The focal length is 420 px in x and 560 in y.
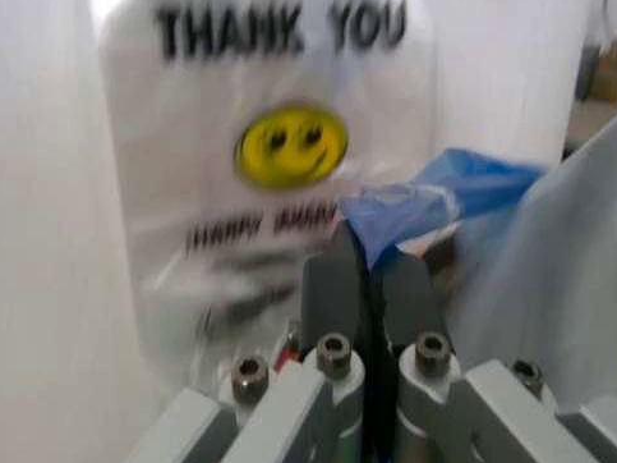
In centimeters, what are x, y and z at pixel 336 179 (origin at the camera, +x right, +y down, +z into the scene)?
(3.1, -4.1, 43.8)

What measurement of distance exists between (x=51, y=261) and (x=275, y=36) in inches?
10.04

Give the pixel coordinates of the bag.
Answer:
(445, 198)

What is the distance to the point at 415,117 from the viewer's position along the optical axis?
451 millimetres

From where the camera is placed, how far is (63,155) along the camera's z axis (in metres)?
0.363

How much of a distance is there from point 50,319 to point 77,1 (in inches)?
8.43

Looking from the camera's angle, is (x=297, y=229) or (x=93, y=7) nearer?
(x=93, y=7)

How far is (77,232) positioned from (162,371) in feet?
0.408

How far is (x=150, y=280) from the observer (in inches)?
15.22

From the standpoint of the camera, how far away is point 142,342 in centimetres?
39.0

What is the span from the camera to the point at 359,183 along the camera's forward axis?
44.6cm

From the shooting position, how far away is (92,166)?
0.375 metres

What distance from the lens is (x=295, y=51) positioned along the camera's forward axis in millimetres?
395

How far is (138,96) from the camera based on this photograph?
344mm

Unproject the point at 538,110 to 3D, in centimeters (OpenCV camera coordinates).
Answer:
(35.2, -13.8, 62.1)

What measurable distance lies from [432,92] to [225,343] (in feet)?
0.979
